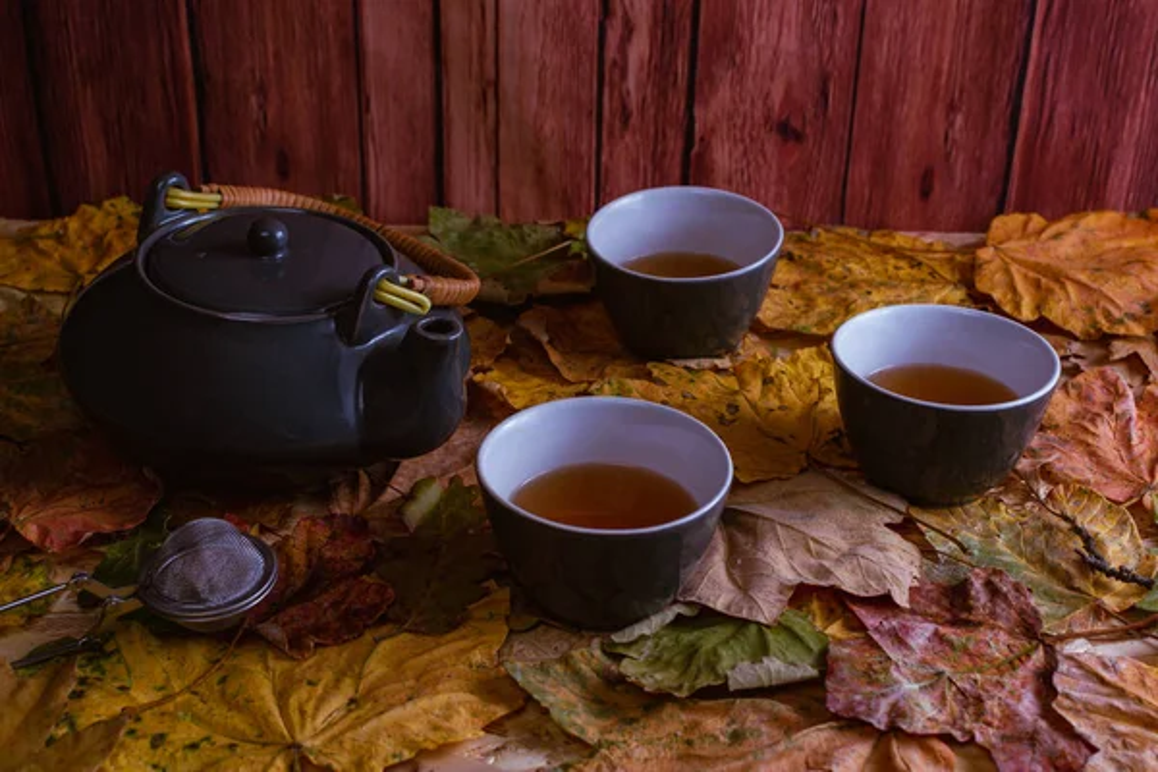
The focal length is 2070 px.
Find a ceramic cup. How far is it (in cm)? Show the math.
Location: (603, 554)
Opposite edges: (508, 562), (716, 437)
Span in the image = √((716 − 508)² + (562 − 437)²) = 243 px
Actual span ≈ 8.4 cm
Depth = focal length × actual span / span in the image = 2070 × 8.4 / 243 = 71.6 cm
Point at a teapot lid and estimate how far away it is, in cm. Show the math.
Location: (263, 261)
Opposite edges: (141, 263), (394, 259)
Span in the image = √((394 − 141)² + (263 − 259)²) = 253 px
Actual span ≈ 9.2 cm
Depth = focal length × actual span / span in the image = 2070 × 9.2 / 253 = 75.3 cm
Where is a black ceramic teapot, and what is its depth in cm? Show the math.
Location: (267, 340)
Opposite edges: (62, 332), (468, 348)
Span in the image = √((468 − 62)² + (348 − 332)²) = 406 px
Actual span ≈ 14.6 cm
Depth = focal length × actual span / span in the image = 2070 × 14.6 / 406 = 74.4 cm
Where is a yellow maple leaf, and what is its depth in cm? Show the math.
Location: (753, 410)
Opposite edges: (601, 381), (842, 429)
Span in the image = √((842 − 601)² + (429 − 381)²) = 246 px
Actual span ≈ 10.0 cm
Depth = focal length × actual span / span in the image = 2070 × 10.0 / 246 = 84.1 cm
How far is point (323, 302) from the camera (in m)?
0.74
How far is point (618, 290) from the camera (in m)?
0.85
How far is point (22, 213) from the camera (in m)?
0.97
